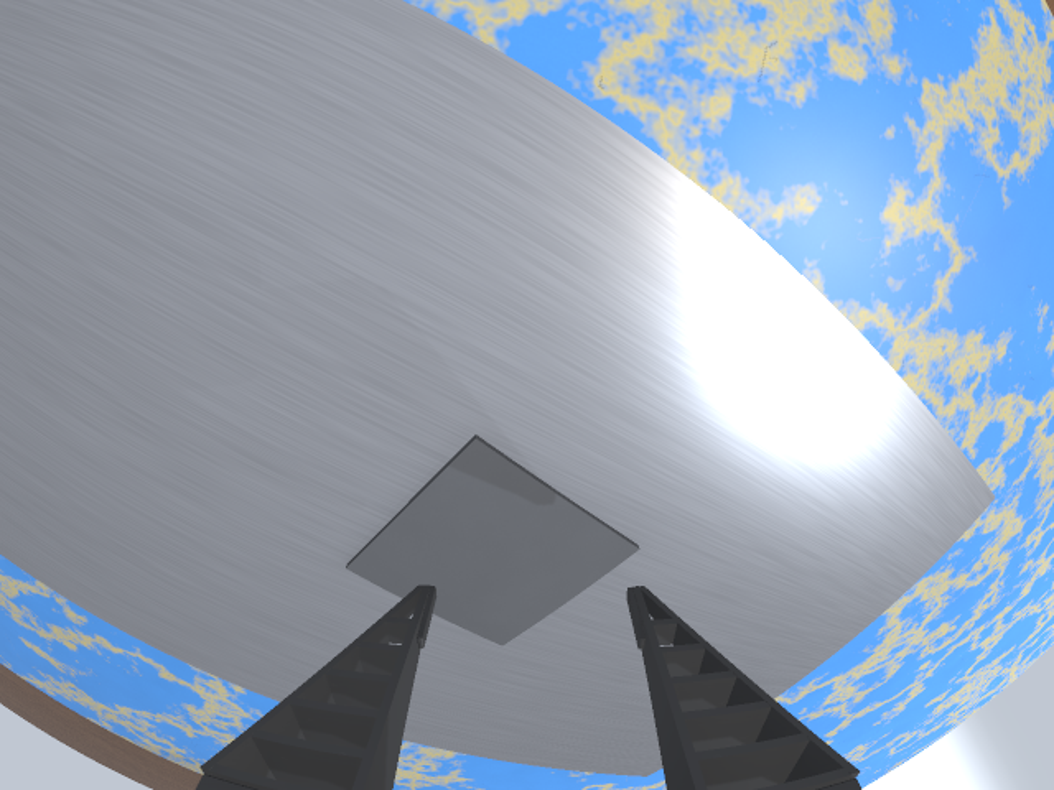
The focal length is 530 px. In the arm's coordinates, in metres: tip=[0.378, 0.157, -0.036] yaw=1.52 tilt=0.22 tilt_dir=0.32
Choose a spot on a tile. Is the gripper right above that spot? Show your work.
Tile: pixel (491, 545)
Spot straight below the gripper: (525, 530)
Error right in the image ≈ -0.012 m
Error up in the image ≈ -0.006 m
Image right, in the arm's axes = (cos(yaw), sin(yaw)) = (cos(1.52), sin(1.52)) = (0.051, 0.999)
Image up, in the arm's axes = (-sin(yaw), cos(yaw)) = (-0.999, 0.051)
Move = error right * image right + error up * image up = -0.012 * (0.051, 0.999) + (-0.006) * (-0.999, 0.051) = (0.005, -0.012) m
New position = tip + move = (0.378, 0.157) + (0.005, -0.012) = (0.383, 0.145) m
Length of the move = sqrt(0.005^2 + (-0.012)^2) = 0.013 m
Lined up (within 0.02 m)? 0.013 < 0.02, so yes
